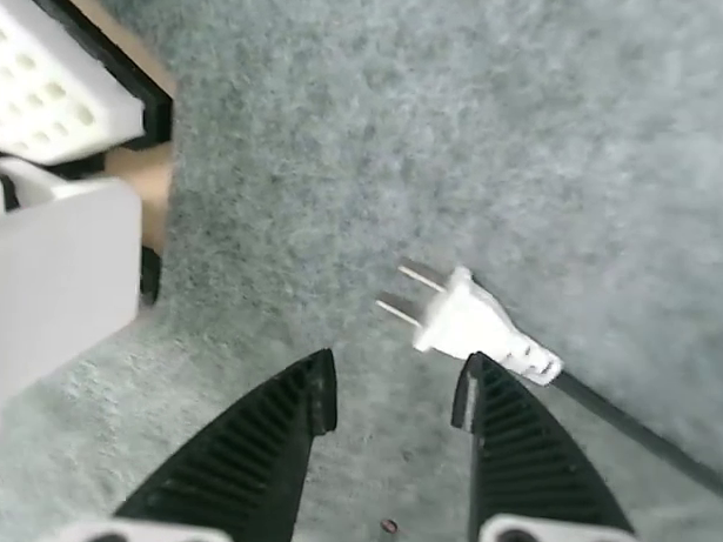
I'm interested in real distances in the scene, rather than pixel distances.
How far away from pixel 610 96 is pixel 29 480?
0.270 meters

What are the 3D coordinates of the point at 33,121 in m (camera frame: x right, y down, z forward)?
(-0.089, -0.041, 0.146)

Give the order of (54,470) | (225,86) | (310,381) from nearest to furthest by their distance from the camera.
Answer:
(310,381), (225,86), (54,470)

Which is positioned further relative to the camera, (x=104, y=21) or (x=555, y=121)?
(x=104, y=21)

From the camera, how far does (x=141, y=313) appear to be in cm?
18.1

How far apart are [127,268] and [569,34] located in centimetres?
13.1

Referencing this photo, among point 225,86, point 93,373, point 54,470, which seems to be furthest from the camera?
point 54,470

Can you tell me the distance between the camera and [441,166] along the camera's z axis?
13.6 centimetres

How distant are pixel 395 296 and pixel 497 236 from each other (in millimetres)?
34

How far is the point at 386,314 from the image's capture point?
15.6cm

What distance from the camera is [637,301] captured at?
0.135 m

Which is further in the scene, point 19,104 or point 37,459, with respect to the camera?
point 37,459

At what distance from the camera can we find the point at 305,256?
0.156 m

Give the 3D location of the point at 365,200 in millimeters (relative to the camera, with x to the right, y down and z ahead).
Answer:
(1, -19, 145)

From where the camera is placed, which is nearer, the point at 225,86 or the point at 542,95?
the point at 542,95

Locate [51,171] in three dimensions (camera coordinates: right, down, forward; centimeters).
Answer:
(-8.9, -2.9, 15.5)

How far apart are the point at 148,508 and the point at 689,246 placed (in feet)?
0.418

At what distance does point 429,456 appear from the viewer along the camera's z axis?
0.172 metres

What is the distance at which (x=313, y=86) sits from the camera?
0.451ft

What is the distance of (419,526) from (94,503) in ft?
0.469

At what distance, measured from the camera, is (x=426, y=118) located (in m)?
0.132

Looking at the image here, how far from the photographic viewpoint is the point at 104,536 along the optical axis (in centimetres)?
7.5
